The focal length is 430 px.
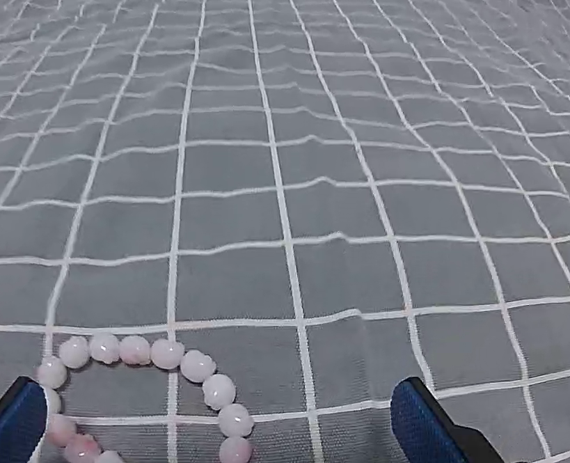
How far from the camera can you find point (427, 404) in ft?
0.321

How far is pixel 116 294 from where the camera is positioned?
0.163m

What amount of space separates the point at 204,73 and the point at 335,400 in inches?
9.67

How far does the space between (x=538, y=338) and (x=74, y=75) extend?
357mm

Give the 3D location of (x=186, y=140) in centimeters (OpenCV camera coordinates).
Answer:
(-5.4, -5.1, 23.2)

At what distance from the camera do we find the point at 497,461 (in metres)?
0.072

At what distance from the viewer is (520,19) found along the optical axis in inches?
19.55

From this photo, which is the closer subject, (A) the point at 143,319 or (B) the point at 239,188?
(A) the point at 143,319

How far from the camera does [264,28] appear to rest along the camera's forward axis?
37.5 centimetres

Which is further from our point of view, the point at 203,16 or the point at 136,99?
the point at 203,16

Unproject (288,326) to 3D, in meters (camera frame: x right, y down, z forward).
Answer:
(0.002, 0.036, 0.161)

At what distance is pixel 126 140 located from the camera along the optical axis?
232mm

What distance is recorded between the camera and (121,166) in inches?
8.53

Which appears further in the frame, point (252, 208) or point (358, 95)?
point (358, 95)

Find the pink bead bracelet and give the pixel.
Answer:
[146,425]

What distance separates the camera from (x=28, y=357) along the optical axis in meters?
0.138

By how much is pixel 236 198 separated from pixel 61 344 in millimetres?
104

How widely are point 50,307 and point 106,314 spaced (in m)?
0.026
